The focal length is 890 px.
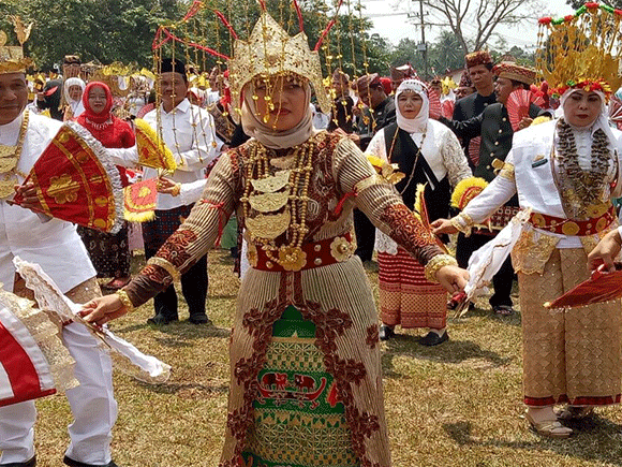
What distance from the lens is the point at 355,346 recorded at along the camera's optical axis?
333 cm

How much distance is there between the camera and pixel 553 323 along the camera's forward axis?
4857 millimetres

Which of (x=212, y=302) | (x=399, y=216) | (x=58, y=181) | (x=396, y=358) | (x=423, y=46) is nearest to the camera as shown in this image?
(x=399, y=216)

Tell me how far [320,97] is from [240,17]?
17.1 inches

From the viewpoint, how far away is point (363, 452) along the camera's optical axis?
330cm

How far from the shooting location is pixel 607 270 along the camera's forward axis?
154 inches

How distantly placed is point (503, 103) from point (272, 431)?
5.63m

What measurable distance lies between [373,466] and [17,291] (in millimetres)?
2064

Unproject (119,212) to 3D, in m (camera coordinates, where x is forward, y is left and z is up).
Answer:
(4.39, 0.94, 0.10)

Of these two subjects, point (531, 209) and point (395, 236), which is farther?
point (531, 209)

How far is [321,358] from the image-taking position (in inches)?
132

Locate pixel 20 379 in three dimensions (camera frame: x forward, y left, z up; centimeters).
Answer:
(258, 83, -42)

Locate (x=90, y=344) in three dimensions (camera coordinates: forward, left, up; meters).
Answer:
(4.26, 1.05, -0.52)

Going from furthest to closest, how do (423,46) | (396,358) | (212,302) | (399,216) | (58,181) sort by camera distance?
1. (423,46)
2. (212,302)
3. (396,358)
4. (58,181)
5. (399,216)

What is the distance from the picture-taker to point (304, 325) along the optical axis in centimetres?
339

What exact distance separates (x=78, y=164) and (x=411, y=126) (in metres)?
3.63

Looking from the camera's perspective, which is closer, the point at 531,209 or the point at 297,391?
the point at 297,391

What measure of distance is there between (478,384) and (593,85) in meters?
2.21

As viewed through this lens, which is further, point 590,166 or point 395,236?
point 590,166

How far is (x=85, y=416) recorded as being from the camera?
4257 mm

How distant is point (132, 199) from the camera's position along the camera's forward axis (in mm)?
6916

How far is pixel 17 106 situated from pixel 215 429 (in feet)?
6.85

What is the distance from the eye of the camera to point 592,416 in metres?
5.08
